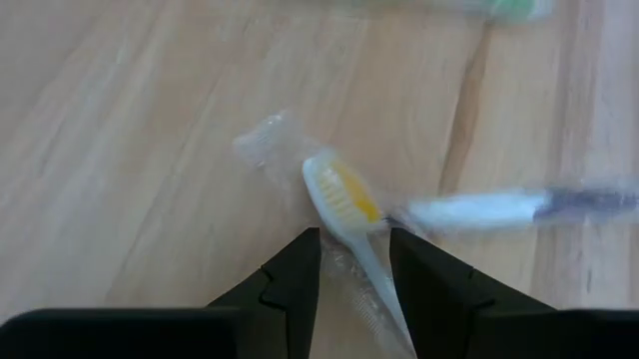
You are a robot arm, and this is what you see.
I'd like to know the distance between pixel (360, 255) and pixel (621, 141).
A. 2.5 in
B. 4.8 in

B

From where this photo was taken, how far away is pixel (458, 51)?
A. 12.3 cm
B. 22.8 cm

A

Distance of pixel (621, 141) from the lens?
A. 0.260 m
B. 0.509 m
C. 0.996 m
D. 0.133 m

D

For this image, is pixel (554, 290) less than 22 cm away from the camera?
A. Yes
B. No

A

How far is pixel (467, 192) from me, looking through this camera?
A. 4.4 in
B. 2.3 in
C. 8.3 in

A

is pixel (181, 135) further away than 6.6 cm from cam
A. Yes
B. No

A

